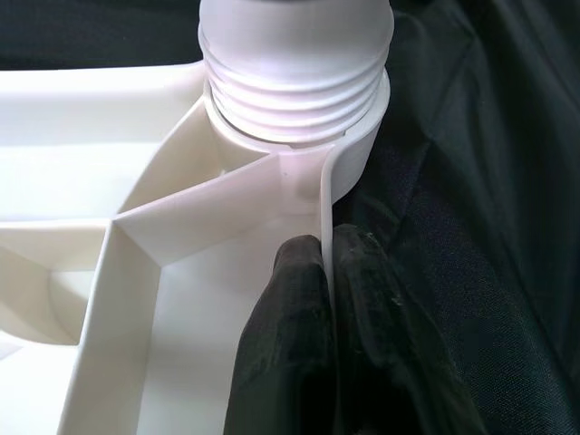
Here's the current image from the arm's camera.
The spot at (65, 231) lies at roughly 12.1 centimetres from the camera.
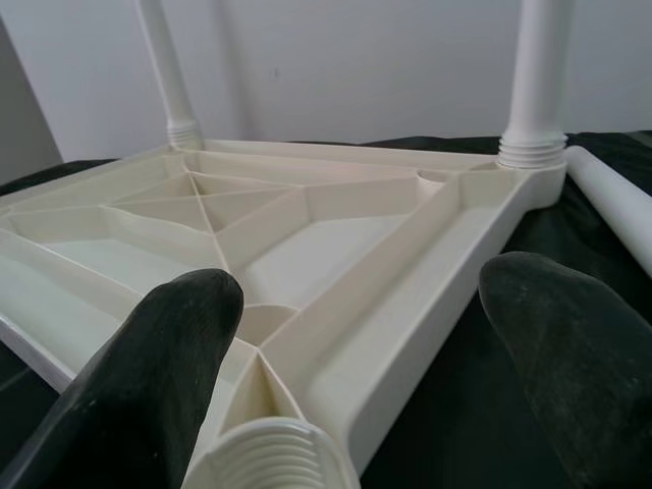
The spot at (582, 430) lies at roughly 6.7 centimetres from the camera.
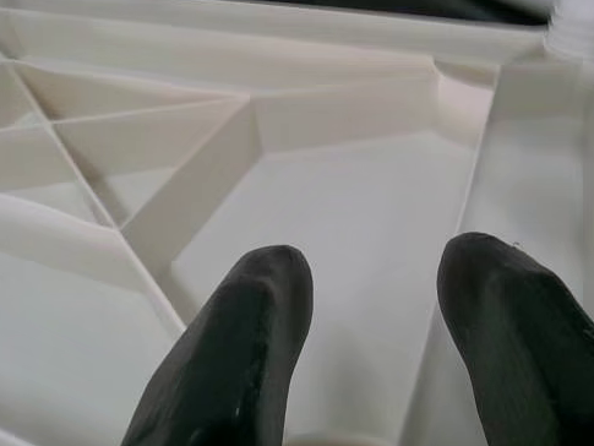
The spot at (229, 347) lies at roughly 6.4 centimetres from the camera.
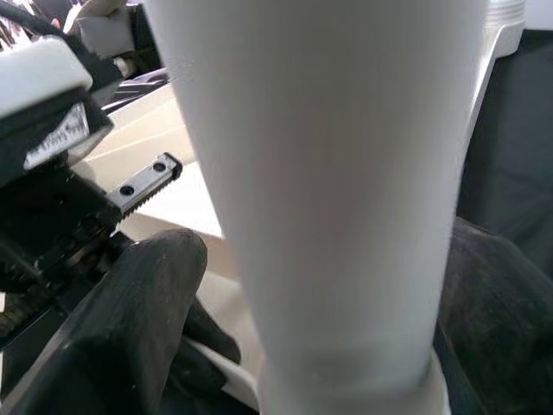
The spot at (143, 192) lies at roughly 14.8 centimetres from the camera.
